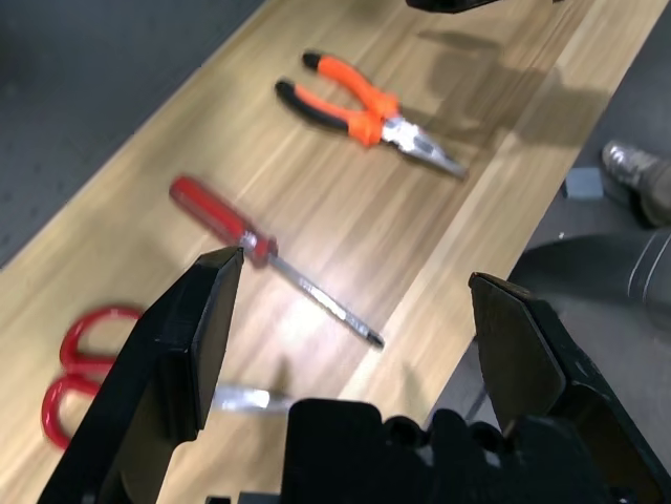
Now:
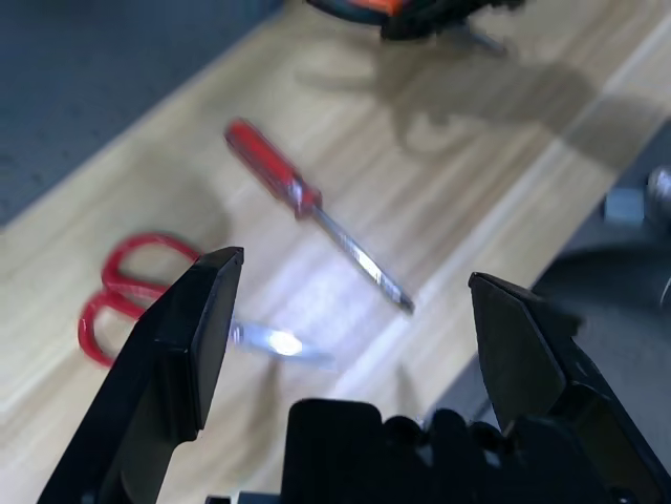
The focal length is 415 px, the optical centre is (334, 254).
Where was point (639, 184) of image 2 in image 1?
[594, 161]
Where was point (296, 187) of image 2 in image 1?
[249, 237]
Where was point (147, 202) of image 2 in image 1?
[99, 272]
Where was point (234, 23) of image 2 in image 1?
[162, 79]
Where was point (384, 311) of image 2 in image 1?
[354, 348]
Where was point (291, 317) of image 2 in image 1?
[262, 369]
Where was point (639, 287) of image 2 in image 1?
[604, 274]
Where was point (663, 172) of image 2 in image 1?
[615, 146]
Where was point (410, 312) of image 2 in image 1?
[380, 346]
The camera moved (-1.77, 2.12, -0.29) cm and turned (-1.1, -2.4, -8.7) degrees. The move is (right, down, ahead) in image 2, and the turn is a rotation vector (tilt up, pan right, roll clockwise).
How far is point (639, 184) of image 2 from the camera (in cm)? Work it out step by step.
Match in image 1: (594, 161)
Lens distortion: small
Without the rotation = (594, 161) rotated by (1.1, 2.4, 8.7) degrees = (632, 193)
Shift in y = 193 - 184 = 9 px, too small to triangulate
Depth ≈ 88.1 cm
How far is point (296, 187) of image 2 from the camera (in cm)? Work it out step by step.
Match in image 1: (249, 237)
Lens distortion: small
Without the rotation = (249, 237) rotated by (1.1, 2.4, 8.7) degrees = (271, 218)
Shift in y = 218 - 187 = 31 px
Pixels from centre = 218 - 254 = -36 px
Depth = (focal length · move down - pixels from centre · move ahead) / shift = (415 · 2.12 - (-36) · (-0.29)) / 31 = (879.8 - 10.44) / 31 = 869.36 / 31 = 28.0 cm
